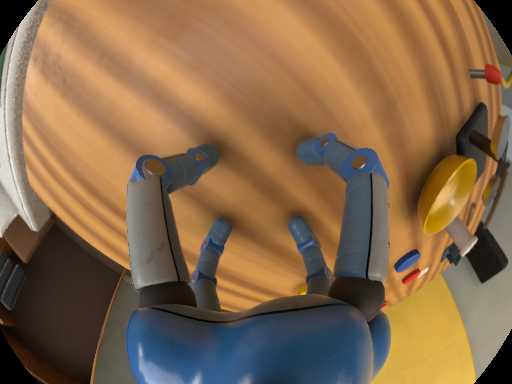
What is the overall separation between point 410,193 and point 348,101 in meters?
0.142

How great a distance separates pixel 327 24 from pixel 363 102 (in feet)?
0.203

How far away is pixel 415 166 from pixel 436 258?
0.473m

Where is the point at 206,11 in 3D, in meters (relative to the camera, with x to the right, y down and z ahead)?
(-0.031, -0.113, 0.064)

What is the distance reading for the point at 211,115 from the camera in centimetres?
10.8

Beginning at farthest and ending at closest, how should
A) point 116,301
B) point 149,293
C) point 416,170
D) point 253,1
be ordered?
1. point 116,301
2. point 416,170
3. point 253,1
4. point 149,293

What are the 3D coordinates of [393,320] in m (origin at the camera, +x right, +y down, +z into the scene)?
(0.902, 0.843, 0.666)

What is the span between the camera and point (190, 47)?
79 millimetres

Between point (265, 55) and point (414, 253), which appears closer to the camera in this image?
point (265, 55)

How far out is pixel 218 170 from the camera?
0.133 m

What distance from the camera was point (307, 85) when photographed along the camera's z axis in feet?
0.316

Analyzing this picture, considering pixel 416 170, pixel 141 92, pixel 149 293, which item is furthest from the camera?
pixel 416 170

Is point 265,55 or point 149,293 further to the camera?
point 265,55

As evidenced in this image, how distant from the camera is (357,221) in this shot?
49 mm

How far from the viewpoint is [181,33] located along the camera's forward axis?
72mm

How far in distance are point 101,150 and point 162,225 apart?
0.464ft

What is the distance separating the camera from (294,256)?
20.3cm

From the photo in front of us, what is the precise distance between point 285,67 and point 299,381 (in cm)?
13.2

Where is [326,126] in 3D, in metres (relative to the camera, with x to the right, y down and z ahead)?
(0.051, -0.047, 0.113)

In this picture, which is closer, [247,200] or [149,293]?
[149,293]

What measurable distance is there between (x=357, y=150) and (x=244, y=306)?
374 mm

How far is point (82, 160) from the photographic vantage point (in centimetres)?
11.9

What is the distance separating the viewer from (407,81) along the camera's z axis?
0.083 metres
